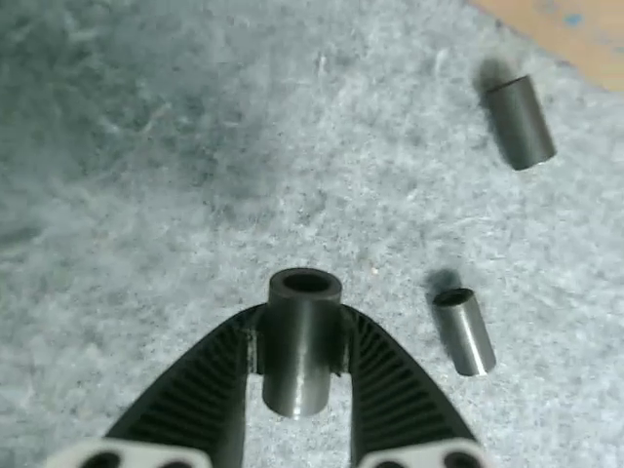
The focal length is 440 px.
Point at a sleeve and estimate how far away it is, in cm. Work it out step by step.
Pixel: (303, 342)
Edge pixels: (299, 268), (302, 415)
Apparent size = √((302 - 299)² + (415 - 268)²) = 147 px
True size ≈ 4.0 cm
Depth = focal length × true size / apparent size = 440 × 4.0 / 147 = 12.0 cm
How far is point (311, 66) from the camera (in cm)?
17.4
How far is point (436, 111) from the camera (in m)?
0.184
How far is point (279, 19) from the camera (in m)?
0.171
